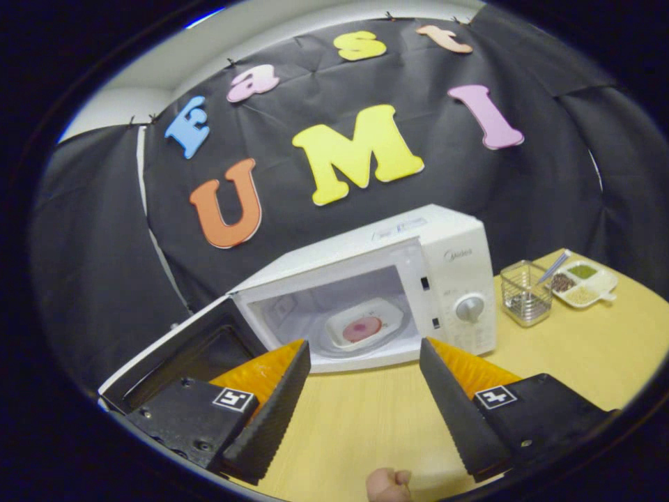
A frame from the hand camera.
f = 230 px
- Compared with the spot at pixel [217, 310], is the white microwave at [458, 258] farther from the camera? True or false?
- false
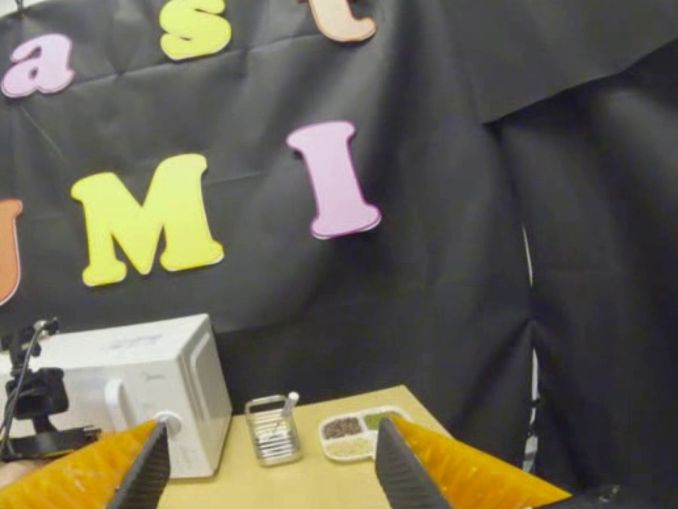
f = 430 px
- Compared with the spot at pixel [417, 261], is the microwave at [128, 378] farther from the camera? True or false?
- false
